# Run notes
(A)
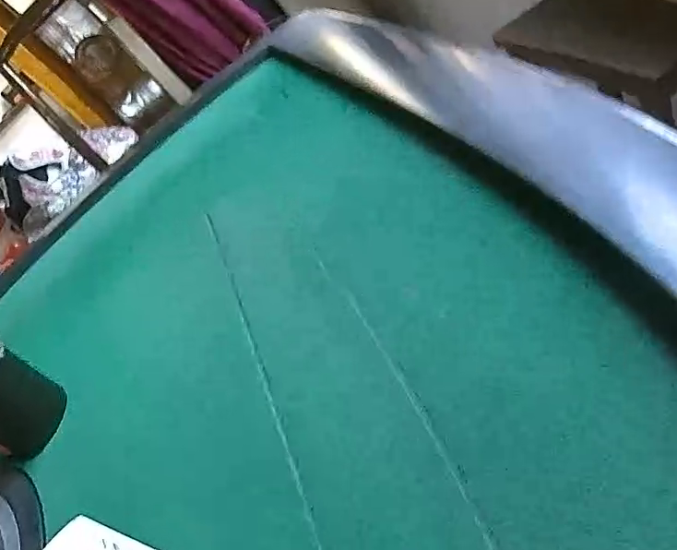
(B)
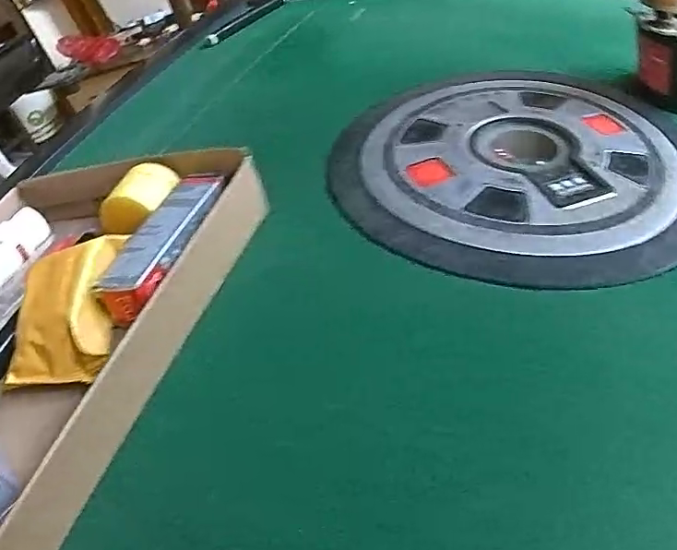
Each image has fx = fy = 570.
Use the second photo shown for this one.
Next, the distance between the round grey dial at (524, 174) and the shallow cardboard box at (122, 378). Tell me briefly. I get 223 mm.
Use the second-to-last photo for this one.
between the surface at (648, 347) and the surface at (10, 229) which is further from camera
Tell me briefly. The surface at (10, 229) is the farther one.
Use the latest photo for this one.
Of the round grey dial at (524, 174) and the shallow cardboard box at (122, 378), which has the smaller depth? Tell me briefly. Going with the shallow cardboard box.
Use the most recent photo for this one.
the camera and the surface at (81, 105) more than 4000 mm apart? No
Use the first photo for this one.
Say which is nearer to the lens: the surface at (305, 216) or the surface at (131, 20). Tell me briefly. Going with the surface at (305, 216).
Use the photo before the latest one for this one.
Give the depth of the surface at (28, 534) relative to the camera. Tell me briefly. 246 mm.
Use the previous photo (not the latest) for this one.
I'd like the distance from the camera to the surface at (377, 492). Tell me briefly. Around 172 mm.
